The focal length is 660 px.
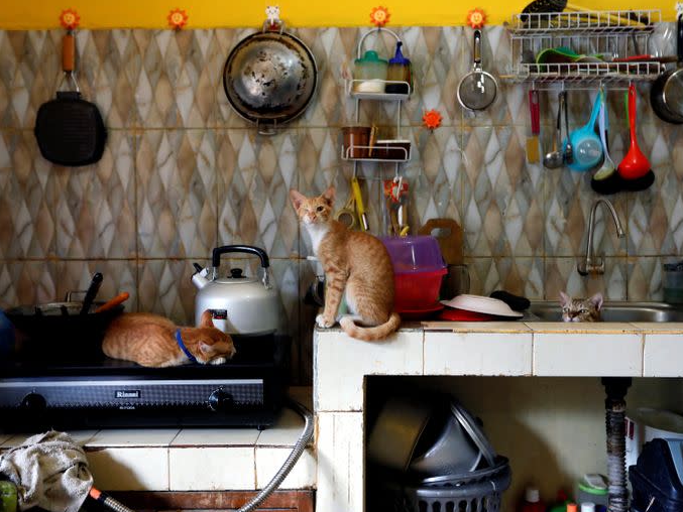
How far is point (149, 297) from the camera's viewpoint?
2427 mm

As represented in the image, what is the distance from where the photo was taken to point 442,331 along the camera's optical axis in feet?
5.76

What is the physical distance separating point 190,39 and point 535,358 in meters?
1.60

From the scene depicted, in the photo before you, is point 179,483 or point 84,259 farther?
point 84,259

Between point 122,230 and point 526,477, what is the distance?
169cm

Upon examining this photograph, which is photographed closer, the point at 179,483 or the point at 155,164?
the point at 179,483

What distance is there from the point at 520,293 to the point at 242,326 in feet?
3.39

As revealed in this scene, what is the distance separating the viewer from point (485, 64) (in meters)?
2.37

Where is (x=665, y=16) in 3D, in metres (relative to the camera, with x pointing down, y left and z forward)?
(-0.85, -1.15, 2.36)

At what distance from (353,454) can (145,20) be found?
5.45ft

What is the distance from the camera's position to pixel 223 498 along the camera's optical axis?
1762 millimetres

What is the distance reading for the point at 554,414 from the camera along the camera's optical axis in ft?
7.61

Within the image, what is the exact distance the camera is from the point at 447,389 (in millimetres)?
2332

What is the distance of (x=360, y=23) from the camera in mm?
2367

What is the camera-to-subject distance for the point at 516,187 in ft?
7.90

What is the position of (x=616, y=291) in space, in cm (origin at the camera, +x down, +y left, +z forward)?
(13, -100, 242)

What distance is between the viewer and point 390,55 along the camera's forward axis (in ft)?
7.76

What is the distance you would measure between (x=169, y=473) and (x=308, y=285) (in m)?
0.88

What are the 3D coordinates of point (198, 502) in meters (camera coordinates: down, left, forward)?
(0.65, 0.38, 1.76)

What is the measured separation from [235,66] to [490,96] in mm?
902
